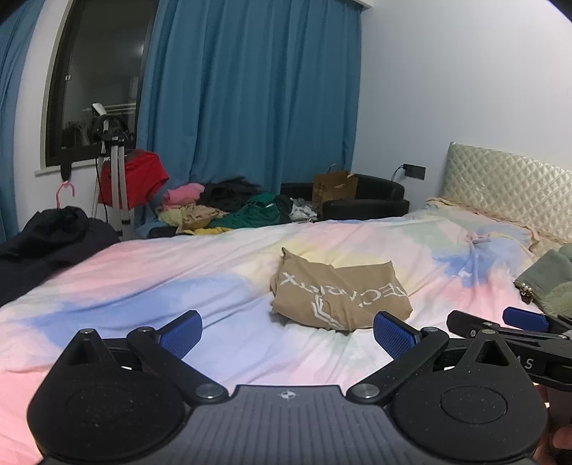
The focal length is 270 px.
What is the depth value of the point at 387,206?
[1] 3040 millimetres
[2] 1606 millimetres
2
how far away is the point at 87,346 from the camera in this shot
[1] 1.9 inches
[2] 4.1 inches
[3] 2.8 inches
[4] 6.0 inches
3
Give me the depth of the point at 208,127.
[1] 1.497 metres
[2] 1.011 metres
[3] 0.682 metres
1
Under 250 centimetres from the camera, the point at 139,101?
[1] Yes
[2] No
1
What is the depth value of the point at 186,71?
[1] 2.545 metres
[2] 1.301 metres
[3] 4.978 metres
2
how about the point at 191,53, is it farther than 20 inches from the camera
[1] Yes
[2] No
1
